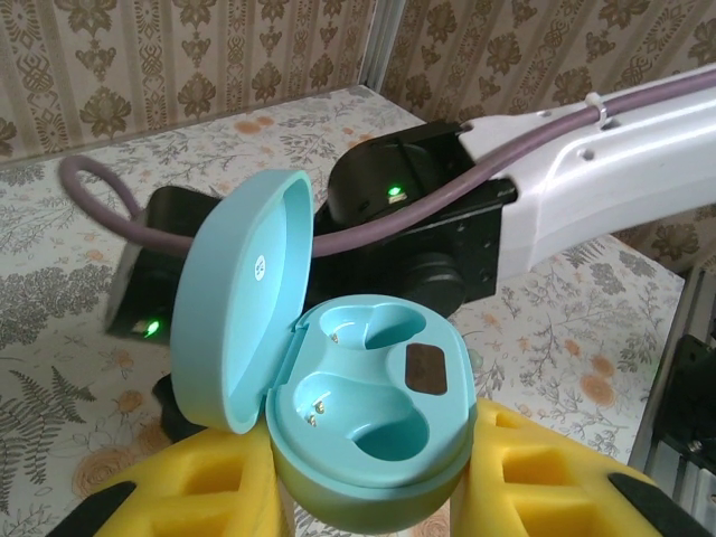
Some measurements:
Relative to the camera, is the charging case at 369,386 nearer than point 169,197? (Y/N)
Y.
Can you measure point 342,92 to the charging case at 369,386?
0.877 m.
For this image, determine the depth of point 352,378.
0.085 m.
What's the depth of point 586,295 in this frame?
0.601 m.
